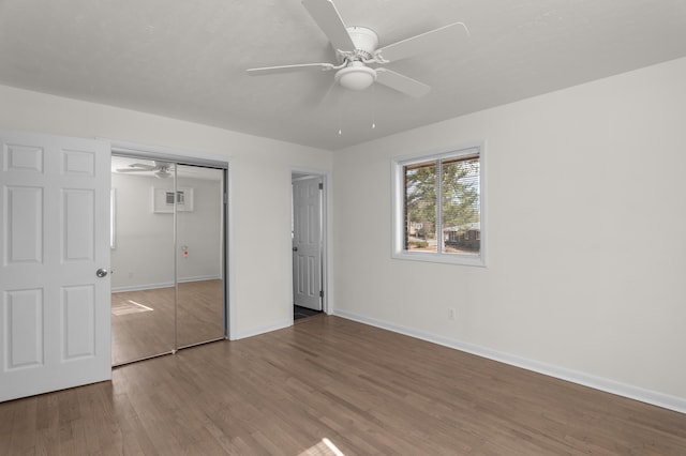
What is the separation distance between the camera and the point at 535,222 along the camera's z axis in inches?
128

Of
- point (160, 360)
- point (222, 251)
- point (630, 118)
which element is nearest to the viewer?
point (630, 118)

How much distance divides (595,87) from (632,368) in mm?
2313

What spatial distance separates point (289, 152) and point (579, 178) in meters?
3.42

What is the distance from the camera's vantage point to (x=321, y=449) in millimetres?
2143

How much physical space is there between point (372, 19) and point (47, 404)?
3653mm

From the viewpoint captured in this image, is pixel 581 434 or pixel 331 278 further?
pixel 331 278

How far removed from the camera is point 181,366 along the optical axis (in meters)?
3.41

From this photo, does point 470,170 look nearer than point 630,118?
No

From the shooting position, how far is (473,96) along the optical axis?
125 inches

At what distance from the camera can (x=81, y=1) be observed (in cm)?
181

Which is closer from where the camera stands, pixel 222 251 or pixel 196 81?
pixel 196 81

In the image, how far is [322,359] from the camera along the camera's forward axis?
3568mm

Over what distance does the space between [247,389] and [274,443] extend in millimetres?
820

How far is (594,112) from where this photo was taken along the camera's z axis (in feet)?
9.51

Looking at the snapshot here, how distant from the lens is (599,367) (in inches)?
114

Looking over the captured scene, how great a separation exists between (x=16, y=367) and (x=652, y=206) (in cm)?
517

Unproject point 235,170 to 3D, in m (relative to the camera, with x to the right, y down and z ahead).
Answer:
(-1.33, -0.71, 4.25)

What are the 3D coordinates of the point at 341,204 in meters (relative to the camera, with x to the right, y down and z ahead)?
(-0.02, -0.35, 5.23)

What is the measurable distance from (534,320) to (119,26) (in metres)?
3.95

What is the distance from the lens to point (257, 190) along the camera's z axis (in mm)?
4477

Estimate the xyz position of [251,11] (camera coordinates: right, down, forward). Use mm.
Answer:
(-501, -1188, 1882)

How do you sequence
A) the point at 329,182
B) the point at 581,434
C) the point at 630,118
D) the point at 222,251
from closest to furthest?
the point at 581,434
the point at 630,118
the point at 222,251
the point at 329,182
